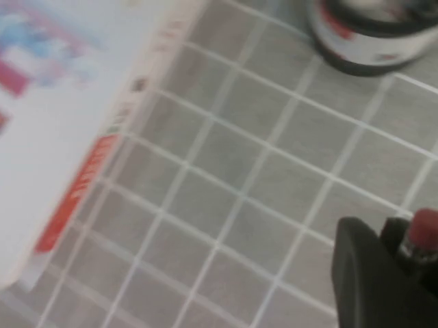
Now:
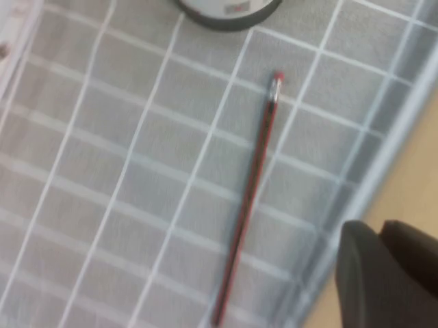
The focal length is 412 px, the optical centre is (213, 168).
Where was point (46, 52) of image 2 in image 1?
[179, 88]
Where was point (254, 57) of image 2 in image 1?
[390, 103]
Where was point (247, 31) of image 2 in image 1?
[382, 76]
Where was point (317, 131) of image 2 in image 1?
out of view
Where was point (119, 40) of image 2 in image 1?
[249, 79]
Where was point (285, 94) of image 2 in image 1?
[422, 144]
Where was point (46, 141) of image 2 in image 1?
[170, 171]
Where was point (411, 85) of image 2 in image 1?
out of view
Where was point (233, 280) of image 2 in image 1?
out of view
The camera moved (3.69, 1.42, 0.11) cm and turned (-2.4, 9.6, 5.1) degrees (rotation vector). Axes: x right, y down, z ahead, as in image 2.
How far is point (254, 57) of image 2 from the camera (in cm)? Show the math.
Match in image 1: (390, 103)
Lens distortion: small
With the camera's turn undone = (390, 103) rotated by (2.4, -9.6, -5.1) degrees = (307, 77)
Shift in x = 307 - 254 = 53 px
Pixels from centre = 307 - 213 = 94 px
Depth = (focal length × move right - pixels from centre × move ahead) / shift = (412 × 3.69 - 94 × 0.11) / 53 = (1520.28 - 10.34) / 53 = 1509.94 / 53 = 28.5 cm
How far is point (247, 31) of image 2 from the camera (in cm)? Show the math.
Match in image 1: (382, 76)
Lens distortion: small
With the camera's turn undone = (382, 76) rotated by (2.4, -9.6, -5.1) degrees = (298, 52)
Shift in x = 298 - 247 = 51 px
Pixels from centre = 298 - 213 = 85 px
Depth = (focal length × move right - pixels from centre × move ahead) / shift = (412 × 3.69 - 85 × 0.11) / 51 = (1520.28 - 9.35) / 51 = 1510.93 / 51 = 29.6 cm
